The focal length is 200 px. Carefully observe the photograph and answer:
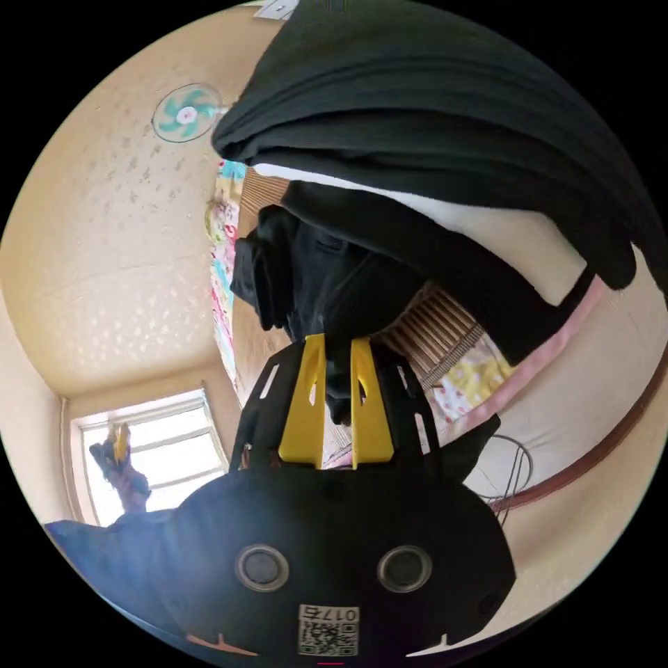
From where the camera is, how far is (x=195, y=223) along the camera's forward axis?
2.927ft

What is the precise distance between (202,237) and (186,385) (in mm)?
1473

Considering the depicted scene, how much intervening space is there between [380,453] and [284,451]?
3.3cm

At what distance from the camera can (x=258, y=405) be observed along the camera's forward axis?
76mm

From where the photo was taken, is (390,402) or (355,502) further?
(390,402)

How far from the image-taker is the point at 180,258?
3.277 ft

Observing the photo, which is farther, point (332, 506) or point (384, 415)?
point (384, 415)

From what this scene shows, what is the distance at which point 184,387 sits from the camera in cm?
163.5

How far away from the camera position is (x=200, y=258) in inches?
42.69

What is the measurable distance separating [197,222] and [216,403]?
5.311 ft

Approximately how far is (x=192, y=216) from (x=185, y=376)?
1.576m

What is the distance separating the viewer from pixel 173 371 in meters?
1.642

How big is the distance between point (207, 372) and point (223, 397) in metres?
0.340

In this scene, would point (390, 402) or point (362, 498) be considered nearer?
point (362, 498)

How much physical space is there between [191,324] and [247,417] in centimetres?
184.3

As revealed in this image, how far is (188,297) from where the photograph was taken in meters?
1.245

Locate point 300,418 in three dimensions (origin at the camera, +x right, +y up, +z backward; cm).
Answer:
(-1.4, -2.9, -7.1)

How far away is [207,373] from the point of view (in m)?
1.826

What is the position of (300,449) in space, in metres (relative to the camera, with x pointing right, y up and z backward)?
(-0.012, -0.037, -0.061)

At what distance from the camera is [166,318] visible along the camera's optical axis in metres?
1.240

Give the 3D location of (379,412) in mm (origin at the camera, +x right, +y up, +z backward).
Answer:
(17, -27, -73)
